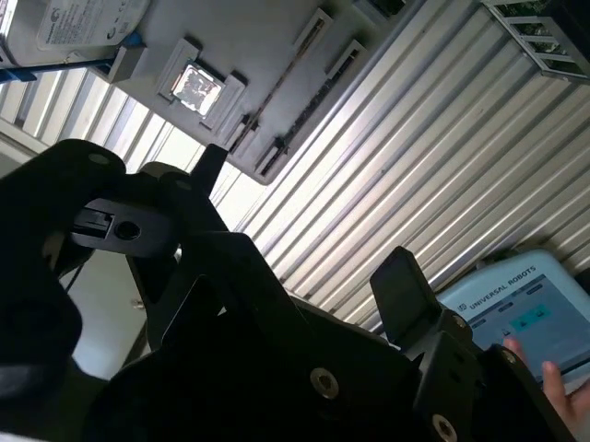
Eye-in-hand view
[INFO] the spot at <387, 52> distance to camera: 31 cm.
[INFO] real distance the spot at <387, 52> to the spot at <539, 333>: 36 cm.
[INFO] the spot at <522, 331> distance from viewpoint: 42 cm.
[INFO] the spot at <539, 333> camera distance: 42 cm.
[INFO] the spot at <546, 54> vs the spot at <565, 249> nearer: The spot at <546, 54>.
